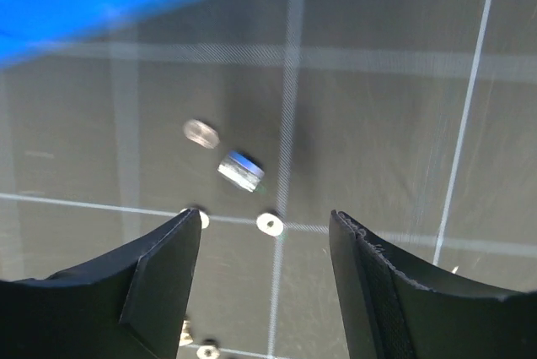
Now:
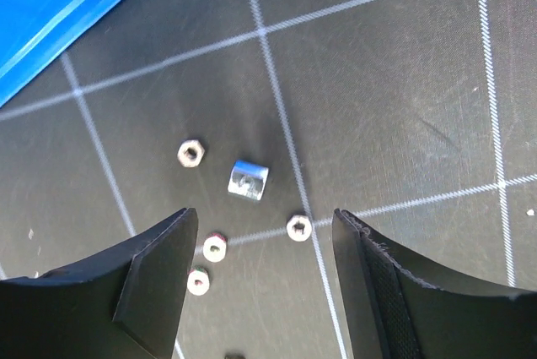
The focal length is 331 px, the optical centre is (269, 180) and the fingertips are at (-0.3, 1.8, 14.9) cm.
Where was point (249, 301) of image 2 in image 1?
[209, 273]
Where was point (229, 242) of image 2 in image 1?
[209, 216]
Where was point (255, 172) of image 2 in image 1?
[245, 165]
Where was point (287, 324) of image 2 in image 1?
[233, 300]
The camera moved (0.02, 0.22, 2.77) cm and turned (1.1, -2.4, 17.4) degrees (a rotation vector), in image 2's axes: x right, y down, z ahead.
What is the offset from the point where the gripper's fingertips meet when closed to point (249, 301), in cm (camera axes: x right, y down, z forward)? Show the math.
Match in image 1: (209, 273)
Lens distortion: small, but the point shifts too little to triangulate reliably
Depth by eye ≈ 21.0 cm
Right of the camera = (x - centre x) · depth / focal length = (249 - 269) · 21.0 / 331 = -1.3 cm
Down from the camera = (y - centre y) · depth / focal length = (301 - 180) · 21.0 / 331 = 7.7 cm
From the fingertips = (right, down, depth) - fingertips = (-1.3, 7.7, 21.0) - (-0.3, 1.8, 14.9) = (-1.0, 5.9, 6.1) cm
Would the fingertips close on that exact spot? no
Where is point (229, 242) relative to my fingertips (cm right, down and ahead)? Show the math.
Match in image 1: (209, 216)
Lens distortion: small
With the camera's turn undone = (209, 216) rotated by (-1.1, 2.4, -17.4) degrees = (237, 236)
Parallax in x = 237 - 229 = 8 px, too small to triangulate
Depth by eye ≈ 20.0 cm
Right of the camera = (x - centre x) · depth / focal length = (229 - 269) · 20.0 / 331 = -2.4 cm
Down from the camera = (y - centre y) · depth / focal length = (242 - 180) · 20.0 / 331 = 3.7 cm
From the fingertips = (right, down, depth) - fingertips = (-2.4, 3.7, 20.0) - (-0.3, 1.8, 14.9) = (-2.1, 1.9, 5.1) cm
Would the fingertips close on that exact spot? no
